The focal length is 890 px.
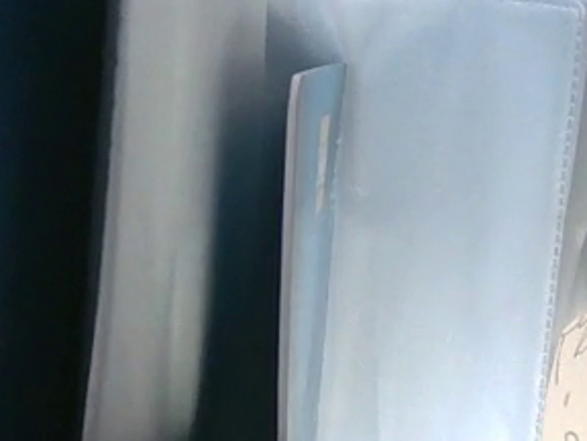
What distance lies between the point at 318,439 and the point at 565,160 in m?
0.060

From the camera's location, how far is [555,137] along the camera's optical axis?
0.140 metres

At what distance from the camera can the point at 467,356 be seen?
13.7 centimetres

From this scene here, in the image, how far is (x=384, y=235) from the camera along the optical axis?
125 mm

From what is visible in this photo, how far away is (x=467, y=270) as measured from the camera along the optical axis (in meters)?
0.134

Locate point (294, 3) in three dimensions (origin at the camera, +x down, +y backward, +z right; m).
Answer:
(-0.026, -0.105, 0.000)

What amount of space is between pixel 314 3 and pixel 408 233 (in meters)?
0.036

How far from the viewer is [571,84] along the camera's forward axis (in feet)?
0.459

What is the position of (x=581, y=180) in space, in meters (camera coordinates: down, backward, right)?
(-0.007, -0.149, 0.048)

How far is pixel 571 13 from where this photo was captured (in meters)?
0.137

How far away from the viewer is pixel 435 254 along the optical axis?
5.13 inches

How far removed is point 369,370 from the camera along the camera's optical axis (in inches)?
5.02

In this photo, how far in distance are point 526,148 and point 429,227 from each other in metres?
0.021

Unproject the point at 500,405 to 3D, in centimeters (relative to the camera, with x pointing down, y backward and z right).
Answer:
(3.0, -14.3, 3.3)

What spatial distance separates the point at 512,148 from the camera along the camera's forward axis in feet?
0.442
